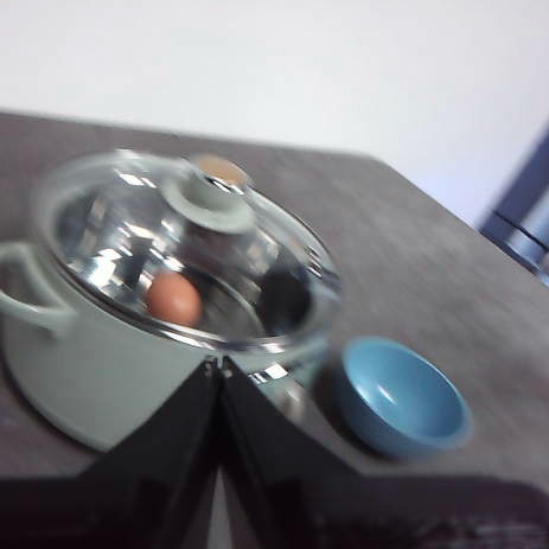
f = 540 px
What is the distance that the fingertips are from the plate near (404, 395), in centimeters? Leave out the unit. 43.5
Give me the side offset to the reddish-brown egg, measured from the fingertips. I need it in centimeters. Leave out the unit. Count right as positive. -3.3
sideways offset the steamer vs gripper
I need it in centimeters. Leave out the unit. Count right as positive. -8.1
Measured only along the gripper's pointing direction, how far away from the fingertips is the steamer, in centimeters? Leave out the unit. 17.5
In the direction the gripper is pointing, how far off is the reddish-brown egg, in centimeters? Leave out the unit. 26.4
